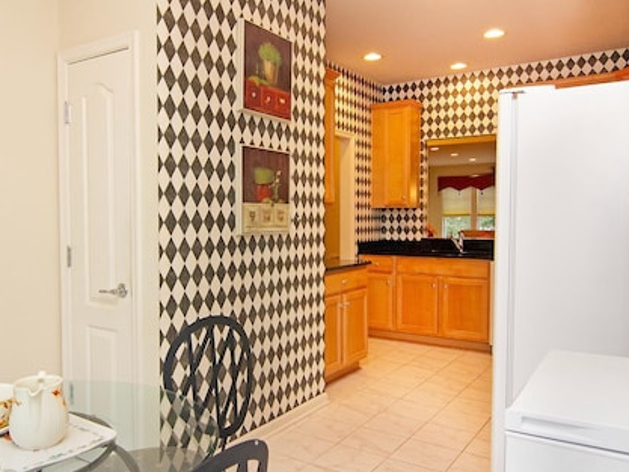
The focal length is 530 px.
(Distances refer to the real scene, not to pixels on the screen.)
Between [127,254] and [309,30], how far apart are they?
192cm

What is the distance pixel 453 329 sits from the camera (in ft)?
17.6

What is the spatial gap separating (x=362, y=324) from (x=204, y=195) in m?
2.33

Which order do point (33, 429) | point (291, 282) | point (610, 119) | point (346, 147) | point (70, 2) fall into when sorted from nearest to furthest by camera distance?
point (33, 429) → point (610, 119) → point (70, 2) → point (291, 282) → point (346, 147)

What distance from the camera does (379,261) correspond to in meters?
5.68

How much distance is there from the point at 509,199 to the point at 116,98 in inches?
71.5

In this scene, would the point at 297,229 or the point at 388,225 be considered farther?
the point at 388,225

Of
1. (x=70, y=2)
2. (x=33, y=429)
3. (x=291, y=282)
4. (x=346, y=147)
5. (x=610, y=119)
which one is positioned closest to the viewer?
(x=33, y=429)

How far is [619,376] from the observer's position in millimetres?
1540

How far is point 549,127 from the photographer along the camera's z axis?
2250 mm

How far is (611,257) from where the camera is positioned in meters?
2.20

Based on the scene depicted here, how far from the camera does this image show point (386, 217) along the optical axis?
6.21m

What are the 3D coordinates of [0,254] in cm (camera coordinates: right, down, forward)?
(-152, 9, 245)

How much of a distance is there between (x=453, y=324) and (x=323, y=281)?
7.17 ft

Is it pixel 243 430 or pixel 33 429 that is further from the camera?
pixel 243 430

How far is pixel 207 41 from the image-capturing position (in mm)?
2623

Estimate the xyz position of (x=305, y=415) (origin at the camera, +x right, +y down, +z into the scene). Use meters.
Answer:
(-0.07, 1.15, 3.44)

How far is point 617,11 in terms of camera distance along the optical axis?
4077mm

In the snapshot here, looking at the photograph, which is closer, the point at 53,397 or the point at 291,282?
the point at 53,397

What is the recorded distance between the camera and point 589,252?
2226mm

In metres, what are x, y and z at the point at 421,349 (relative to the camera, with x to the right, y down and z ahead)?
(1.04, 1.12, 5.42)

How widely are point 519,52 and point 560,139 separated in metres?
3.15

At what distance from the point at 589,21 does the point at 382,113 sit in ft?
6.95
